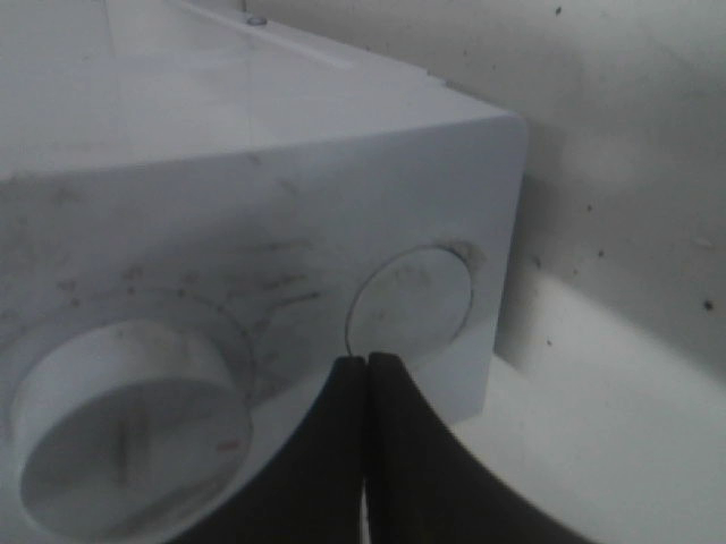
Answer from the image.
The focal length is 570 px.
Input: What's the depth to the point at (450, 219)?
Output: ~12.6 cm
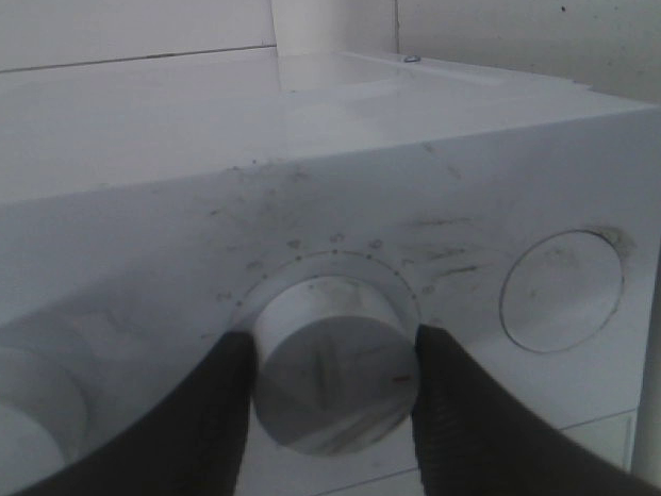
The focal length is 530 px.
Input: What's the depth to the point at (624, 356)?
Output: ~15.4 cm
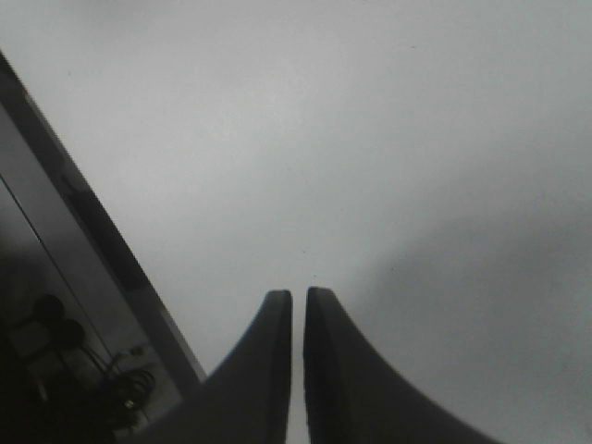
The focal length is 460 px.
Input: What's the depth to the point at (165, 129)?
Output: ~21.4 cm
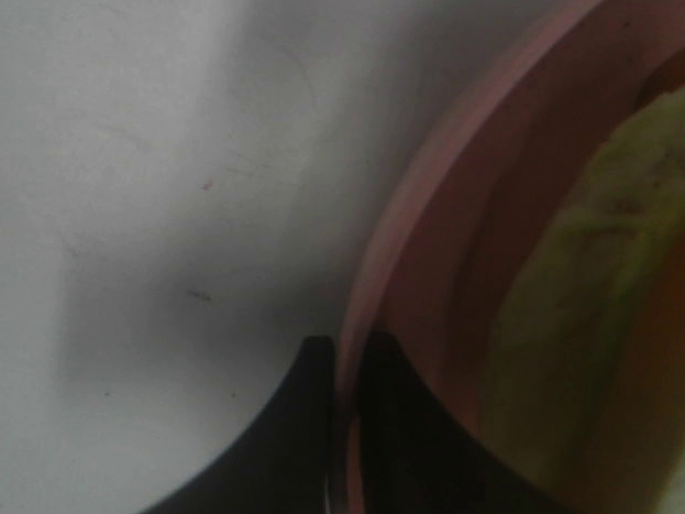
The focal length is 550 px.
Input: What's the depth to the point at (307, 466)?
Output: ~7.1 cm
